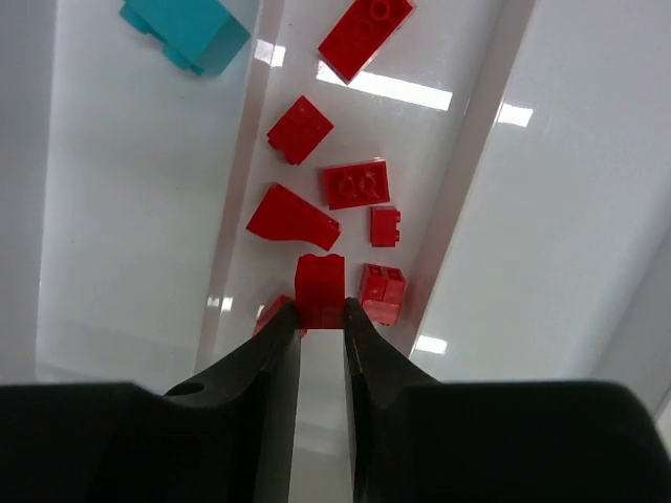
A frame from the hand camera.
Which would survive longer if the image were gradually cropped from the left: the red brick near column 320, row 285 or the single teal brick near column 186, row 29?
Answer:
The red brick
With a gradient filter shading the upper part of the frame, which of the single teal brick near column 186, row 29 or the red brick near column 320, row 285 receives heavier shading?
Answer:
The single teal brick
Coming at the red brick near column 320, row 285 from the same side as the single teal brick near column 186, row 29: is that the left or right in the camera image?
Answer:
Left
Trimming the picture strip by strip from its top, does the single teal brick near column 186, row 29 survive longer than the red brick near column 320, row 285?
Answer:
No
